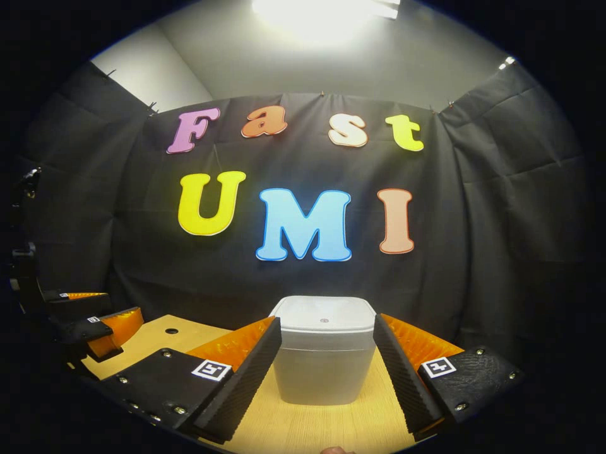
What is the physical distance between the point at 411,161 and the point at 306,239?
2.104 ft

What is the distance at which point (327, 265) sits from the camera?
73.4 centimetres

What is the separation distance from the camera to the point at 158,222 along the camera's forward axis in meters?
0.714

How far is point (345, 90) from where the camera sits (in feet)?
2.889

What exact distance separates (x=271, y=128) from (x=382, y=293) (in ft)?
3.105

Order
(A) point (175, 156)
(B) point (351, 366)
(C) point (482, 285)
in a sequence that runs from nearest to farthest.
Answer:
1. (B) point (351, 366)
2. (C) point (482, 285)
3. (A) point (175, 156)

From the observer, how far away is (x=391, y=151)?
2.648ft

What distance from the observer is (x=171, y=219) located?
2.373ft

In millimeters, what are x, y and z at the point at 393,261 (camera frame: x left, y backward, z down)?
(-360, -738, 157)

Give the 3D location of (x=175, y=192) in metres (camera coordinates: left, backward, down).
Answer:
(0.564, -0.737, -0.173)

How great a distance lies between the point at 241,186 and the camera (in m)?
0.777

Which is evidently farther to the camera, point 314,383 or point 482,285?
point 482,285

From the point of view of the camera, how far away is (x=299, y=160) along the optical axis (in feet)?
2.609

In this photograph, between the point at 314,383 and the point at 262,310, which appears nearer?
the point at 314,383

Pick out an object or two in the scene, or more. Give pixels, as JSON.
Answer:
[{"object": "cloth wall", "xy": [118, 251]}]

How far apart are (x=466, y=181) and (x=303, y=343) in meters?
1.041

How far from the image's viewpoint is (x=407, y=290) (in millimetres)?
719

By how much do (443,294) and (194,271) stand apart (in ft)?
3.529
